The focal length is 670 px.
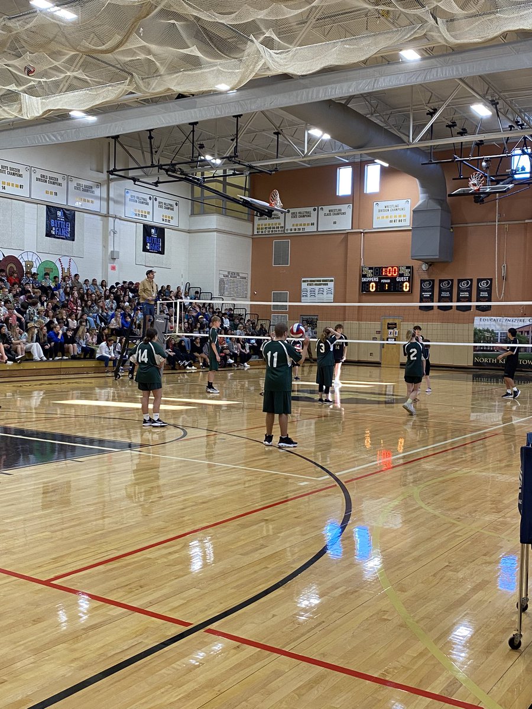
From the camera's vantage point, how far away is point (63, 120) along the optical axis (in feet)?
43.7

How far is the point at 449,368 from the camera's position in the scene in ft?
96.4

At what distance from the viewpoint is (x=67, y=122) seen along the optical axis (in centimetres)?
1337

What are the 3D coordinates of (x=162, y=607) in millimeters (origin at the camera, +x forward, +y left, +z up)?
(3783, 584, -1427)

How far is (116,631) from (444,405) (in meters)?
12.8

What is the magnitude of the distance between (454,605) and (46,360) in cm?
1731

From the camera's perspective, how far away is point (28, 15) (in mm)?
6797

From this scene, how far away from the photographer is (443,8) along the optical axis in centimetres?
675

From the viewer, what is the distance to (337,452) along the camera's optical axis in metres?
9.01

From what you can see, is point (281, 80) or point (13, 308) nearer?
point (281, 80)

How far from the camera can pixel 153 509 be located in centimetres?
591

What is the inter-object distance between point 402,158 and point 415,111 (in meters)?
2.18

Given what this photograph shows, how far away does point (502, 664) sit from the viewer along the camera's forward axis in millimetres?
3195

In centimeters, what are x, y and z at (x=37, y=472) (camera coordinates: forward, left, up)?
(727, 247, -128)

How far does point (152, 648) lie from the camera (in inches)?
129

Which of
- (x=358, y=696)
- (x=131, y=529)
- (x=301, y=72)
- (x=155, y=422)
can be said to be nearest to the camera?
(x=358, y=696)

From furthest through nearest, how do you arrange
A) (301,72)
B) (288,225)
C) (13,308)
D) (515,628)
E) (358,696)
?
1. (288,225)
2. (13,308)
3. (301,72)
4. (515,628)
5. (358,696)

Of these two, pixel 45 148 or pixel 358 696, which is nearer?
pixel 358 696

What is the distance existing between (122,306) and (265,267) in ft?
36.2

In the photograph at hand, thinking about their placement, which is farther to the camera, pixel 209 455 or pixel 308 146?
pixel 308 146

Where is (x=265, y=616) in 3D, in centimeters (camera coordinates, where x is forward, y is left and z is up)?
(370, 0, -144)

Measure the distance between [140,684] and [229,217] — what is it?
1203 inches

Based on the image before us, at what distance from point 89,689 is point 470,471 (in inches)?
236
